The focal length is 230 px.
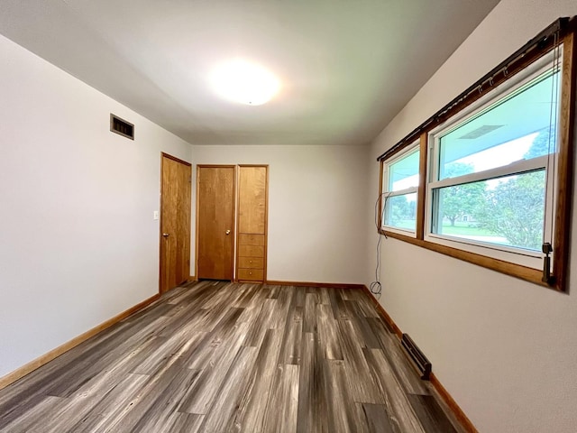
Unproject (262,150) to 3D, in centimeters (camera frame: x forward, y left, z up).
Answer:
(418, 47, 121)

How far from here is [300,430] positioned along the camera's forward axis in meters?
1.36

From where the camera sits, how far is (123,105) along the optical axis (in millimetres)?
2660

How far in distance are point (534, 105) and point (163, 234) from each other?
3992mm

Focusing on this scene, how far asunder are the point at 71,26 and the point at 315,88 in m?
1.80

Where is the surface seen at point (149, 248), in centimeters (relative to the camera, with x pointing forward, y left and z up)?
(318, 194, -45)

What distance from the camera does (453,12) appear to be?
1304 mm

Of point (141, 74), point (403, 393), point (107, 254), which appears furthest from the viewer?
point (107, 254)

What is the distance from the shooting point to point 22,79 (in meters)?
1.71

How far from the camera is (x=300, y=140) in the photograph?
3.83m

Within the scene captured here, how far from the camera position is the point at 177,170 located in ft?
12.5

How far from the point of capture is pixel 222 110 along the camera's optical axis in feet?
8.85

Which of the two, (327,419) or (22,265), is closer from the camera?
(327,419)

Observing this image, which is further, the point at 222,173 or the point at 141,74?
the point at 222,173

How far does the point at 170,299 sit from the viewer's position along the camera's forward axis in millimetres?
3369

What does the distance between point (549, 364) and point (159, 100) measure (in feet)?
11.4

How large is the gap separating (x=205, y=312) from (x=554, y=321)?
121 inches

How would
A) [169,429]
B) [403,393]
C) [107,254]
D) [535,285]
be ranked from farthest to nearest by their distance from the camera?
[107,254]
[403,393]
[169,429]
[535,285]

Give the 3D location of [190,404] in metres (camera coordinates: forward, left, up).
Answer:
(1.53, 0.65, -1.26)

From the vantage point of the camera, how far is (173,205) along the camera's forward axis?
3740 millimetres

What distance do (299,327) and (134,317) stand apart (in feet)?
6.50

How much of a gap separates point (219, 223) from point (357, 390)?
336 cm

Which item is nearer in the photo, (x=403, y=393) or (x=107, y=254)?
(x=403, y=393)
